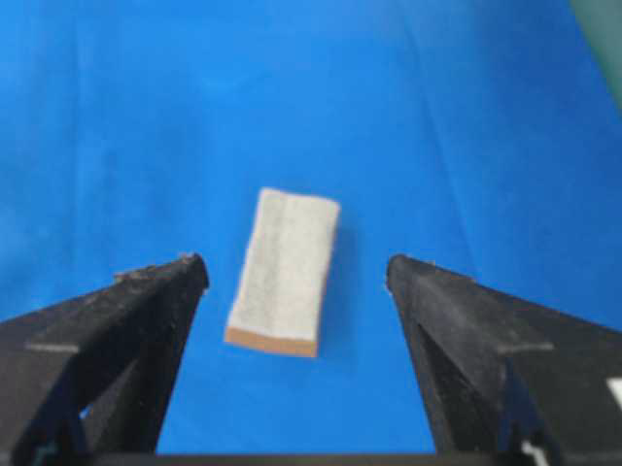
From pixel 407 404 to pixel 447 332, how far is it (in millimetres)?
305

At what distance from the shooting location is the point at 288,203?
439 mm

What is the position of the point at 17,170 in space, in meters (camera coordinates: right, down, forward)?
(-0.218, -0.054, 0.476)

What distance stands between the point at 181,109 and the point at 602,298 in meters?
0.351

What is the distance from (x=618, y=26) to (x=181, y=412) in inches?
20.28

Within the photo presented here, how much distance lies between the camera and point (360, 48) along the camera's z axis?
1.840 feet

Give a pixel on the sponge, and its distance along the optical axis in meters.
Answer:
(284,269), 0.412 meters

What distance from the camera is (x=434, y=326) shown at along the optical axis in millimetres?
116

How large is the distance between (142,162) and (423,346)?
1.285 ft

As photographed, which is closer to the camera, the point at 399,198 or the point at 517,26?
the point at 399,198

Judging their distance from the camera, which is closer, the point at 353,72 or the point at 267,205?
the point at 267,205

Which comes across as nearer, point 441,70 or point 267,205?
point 267,205

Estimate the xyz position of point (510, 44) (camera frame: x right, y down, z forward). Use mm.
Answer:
(184, -180, 572)

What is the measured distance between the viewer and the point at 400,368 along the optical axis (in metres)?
0.409

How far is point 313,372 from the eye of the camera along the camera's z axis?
1.331 feet

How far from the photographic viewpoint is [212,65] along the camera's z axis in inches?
21.32

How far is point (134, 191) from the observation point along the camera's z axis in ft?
1.545

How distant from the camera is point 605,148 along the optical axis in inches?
20.27
